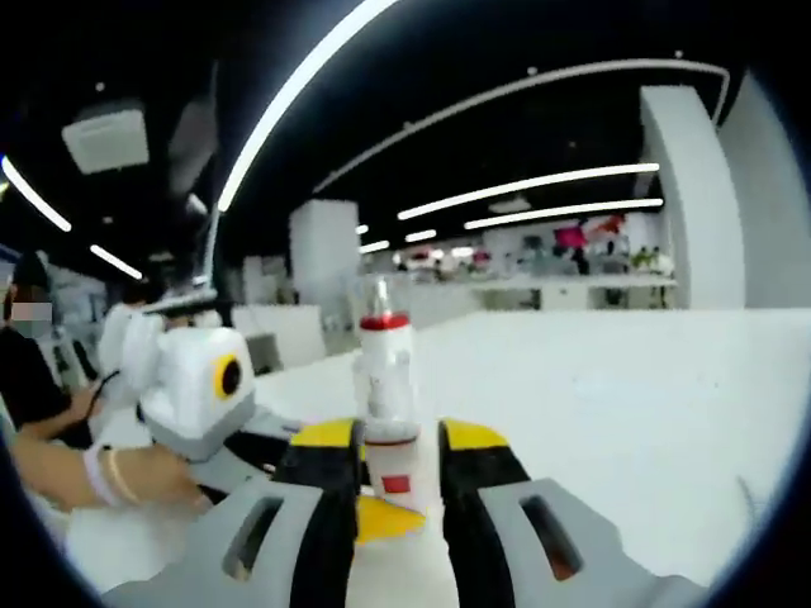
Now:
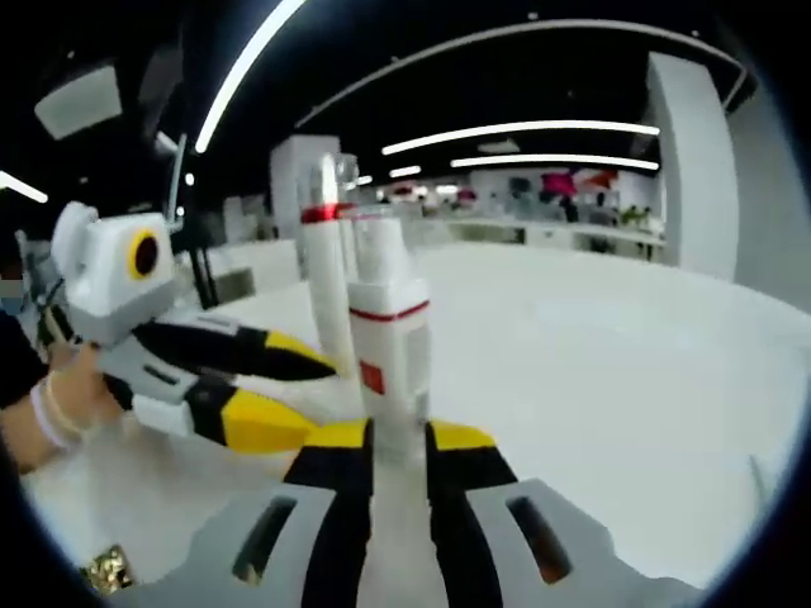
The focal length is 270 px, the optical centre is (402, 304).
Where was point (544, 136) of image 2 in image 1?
[551, 190]
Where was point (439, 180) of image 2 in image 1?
[454, 242]
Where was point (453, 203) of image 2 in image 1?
[468, 265]
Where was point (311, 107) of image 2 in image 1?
[329, 172]
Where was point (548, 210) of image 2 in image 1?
[561, 265]
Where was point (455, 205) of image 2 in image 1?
[471, 268]
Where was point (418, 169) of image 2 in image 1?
[434, 232]
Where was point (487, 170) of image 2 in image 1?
[500, 229]
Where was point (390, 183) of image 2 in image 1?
[407, 247]
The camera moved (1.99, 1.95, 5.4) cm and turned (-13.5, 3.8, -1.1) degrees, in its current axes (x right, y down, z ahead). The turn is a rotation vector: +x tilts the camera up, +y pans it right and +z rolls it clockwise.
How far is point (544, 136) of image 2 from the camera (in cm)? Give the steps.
In image 1: (551, 190)
Lens distortion: too large to triangulate
Depth: about 367.2 cm
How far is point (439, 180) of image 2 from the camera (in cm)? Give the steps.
In image 1: (454, 242)
Lens distortion: too large to triangulate
Depth: about 466.8 cm
